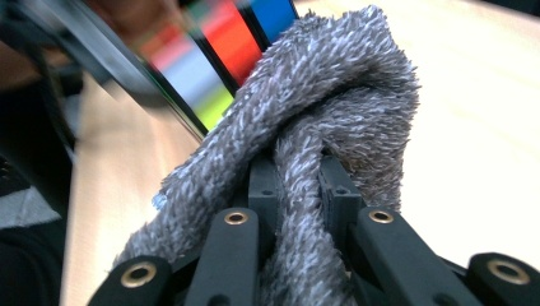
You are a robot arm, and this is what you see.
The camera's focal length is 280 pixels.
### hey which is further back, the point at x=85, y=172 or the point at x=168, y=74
The point at x=85, y=172 is further away.

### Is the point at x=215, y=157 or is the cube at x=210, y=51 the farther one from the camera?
The cube at x=210, y=51, I'd say.

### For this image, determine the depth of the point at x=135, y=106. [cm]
Maybe 32.0 centimetres.

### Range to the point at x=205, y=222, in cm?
Around 8.4 centimetres.

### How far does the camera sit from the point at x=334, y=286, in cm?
Estimated at 7.1 centimetres.

